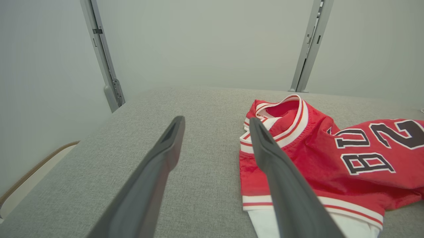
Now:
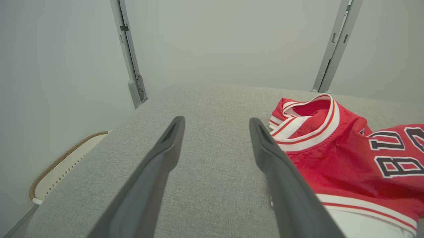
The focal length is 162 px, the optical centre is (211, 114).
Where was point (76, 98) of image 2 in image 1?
[45, 106]
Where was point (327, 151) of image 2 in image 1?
[298, 151]
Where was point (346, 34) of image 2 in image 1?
[319, 35]
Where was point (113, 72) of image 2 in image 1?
[86, 77]
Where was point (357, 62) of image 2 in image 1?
[330, 61]
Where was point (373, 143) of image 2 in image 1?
[339, 142]
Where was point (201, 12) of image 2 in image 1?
[178, 14]
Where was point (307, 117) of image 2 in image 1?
[277, 118]
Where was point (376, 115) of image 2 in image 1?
[346, 112]
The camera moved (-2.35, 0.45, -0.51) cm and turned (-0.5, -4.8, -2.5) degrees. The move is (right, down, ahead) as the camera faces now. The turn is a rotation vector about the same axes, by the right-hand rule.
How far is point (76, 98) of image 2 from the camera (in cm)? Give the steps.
Match in image 1: (45, 106)
Lens distortion: too large to triangulate
Depth by eye ≈ 55.4 cm
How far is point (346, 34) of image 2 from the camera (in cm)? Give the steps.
Match in image 1: (319, 35)
Lens distortion: too large to triangulate
Depth by eye ≈ 65.5 cm
